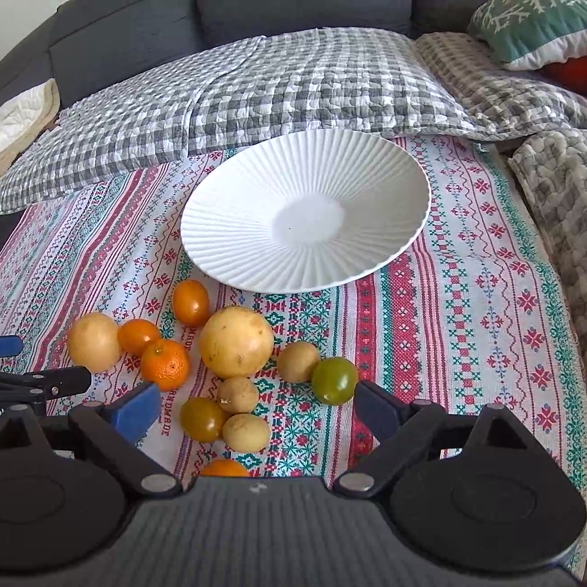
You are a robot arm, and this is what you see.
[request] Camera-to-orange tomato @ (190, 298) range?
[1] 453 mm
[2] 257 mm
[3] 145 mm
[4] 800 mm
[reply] [2] 257 mm
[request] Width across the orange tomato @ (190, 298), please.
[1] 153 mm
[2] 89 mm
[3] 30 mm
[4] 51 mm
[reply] [3] 30 mm
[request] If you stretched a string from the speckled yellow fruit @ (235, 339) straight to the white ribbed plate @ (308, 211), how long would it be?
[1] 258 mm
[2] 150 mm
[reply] [2] 150 mm
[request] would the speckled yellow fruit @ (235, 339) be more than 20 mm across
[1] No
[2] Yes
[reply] [2] Yes
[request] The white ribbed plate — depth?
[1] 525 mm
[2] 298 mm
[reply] [2] 298 mm
